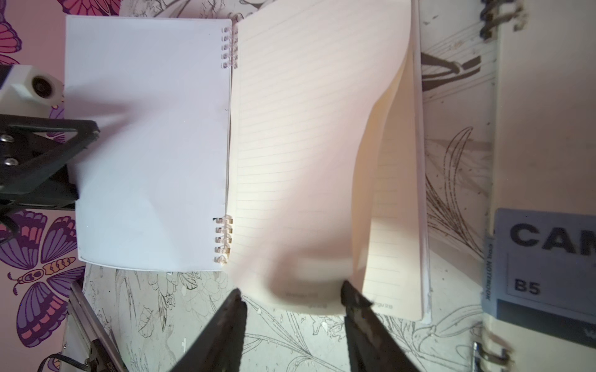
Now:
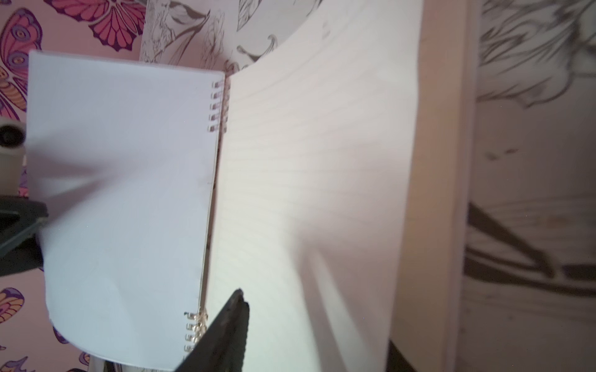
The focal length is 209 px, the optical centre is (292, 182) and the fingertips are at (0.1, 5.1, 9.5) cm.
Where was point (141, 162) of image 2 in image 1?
[165, 99]
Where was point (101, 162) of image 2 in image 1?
[131, 101]
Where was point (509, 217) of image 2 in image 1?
[437, 51]
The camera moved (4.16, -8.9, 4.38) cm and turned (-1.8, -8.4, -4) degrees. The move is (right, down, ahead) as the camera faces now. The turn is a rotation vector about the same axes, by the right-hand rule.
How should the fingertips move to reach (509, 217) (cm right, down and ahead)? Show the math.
Same point in image 1: (437, 51)
Lens distortion: small, but non-square pixels can throw off triangulation
Depth ~ 7.5 cm
Right of the camera = (x - centre x) * depth / focal length = (509 - 292) * 7.5 / 209 = 7.8 cm
Down from the camera = (y - centre y) * depth / focal length = (217 - 182) * 7.5 / 209 = 1.3 cm
From the fingertips = (right, down, depth) - fingertips = (7.8, 1.3, 7.5) - (0.1, 5.1, 9.5) = (7.7, -3.8, -2.0) cm
Would the fingertips close on that exact spot? no
